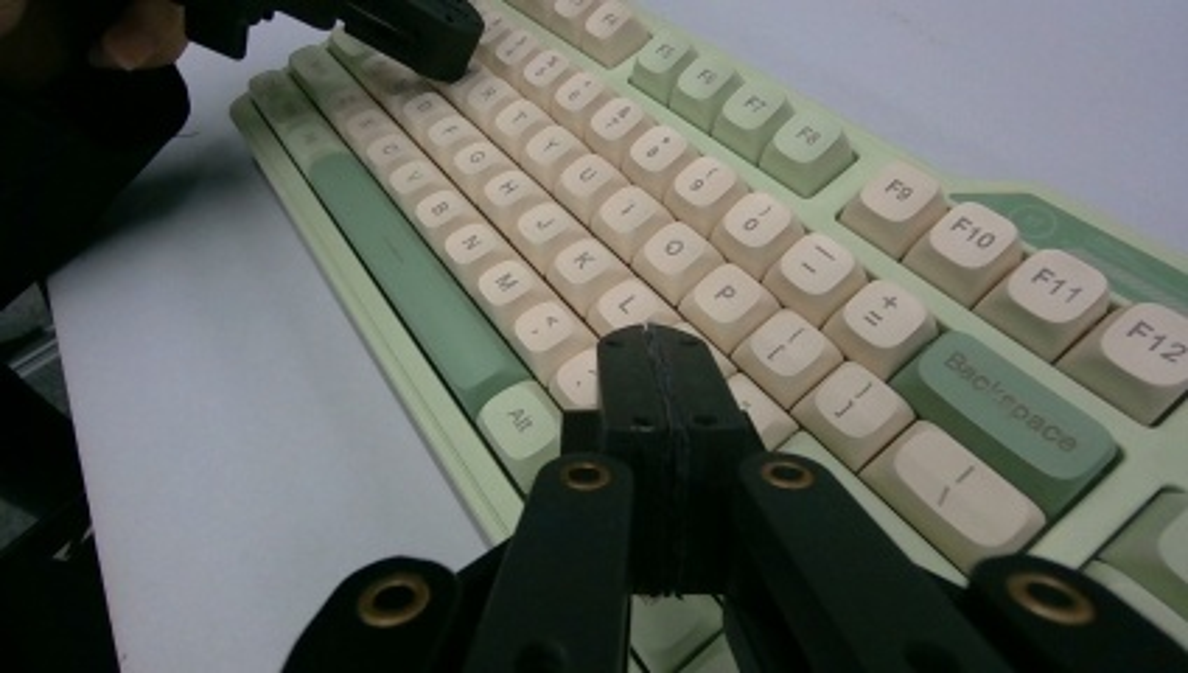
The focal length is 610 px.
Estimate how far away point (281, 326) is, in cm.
20.7
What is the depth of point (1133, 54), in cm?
20.2
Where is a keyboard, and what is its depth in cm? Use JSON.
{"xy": [558, 200], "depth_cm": 18.0}
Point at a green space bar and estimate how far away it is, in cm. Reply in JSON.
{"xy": [480, 368], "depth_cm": 15.0}
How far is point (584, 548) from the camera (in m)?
0.06
